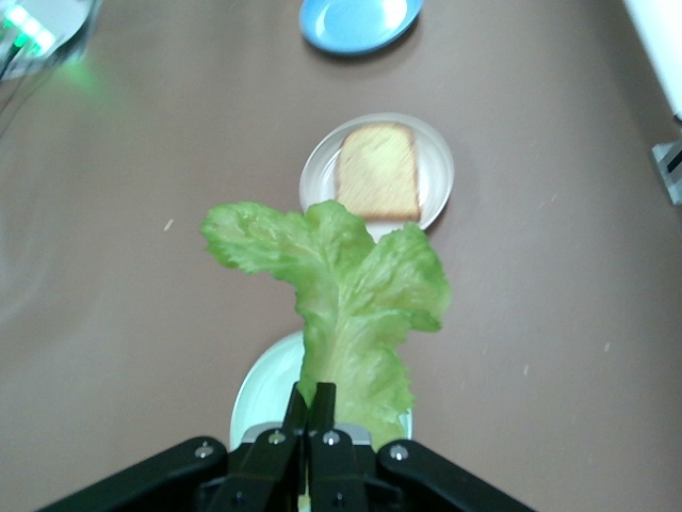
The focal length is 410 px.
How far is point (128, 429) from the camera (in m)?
0.50
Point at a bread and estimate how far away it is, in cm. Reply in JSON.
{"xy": [375, 173], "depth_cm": 54.5}
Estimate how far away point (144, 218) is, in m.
0.62
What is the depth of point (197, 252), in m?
0.58
